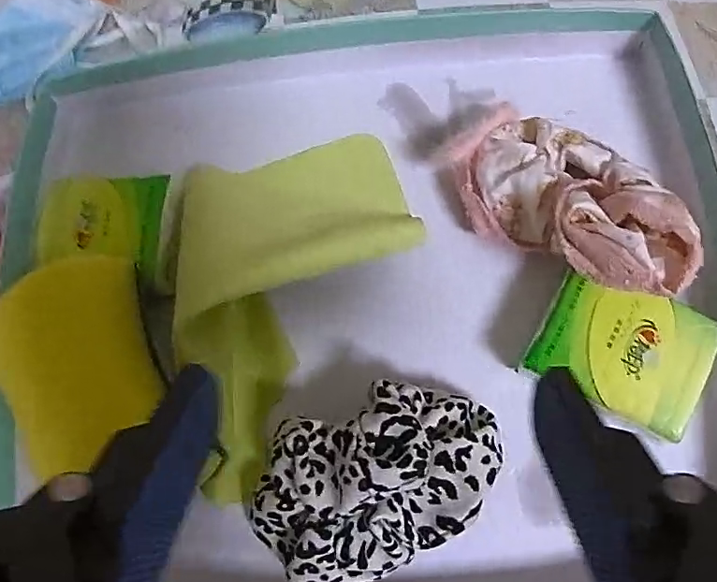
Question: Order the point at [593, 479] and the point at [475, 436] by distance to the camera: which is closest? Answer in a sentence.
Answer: From the camera's viewpoint, the closer of the point at [593, 479] and the point at [475, 436] is the point at [593, 479].

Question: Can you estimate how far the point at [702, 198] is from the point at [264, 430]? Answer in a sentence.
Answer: The distance from the point at [264, 430] to the point at [702, 198] is 19.0 cm.

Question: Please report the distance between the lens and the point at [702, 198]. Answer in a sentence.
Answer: The distance between the lens and the point at [702, 198] is 19.4 cm.

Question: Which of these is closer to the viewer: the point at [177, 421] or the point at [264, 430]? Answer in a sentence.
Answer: Of the point at [177, 421] and the point at [264, 430], nearest the camera position is the point at [177, 421].

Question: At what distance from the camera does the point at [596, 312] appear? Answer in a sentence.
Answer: By my estimate, the point at [596, 312] is 18.1 cm from the camera.

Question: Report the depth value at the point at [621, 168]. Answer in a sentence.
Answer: The distance between the camera and the point at [621, 168] comes out to 18.5 cm.

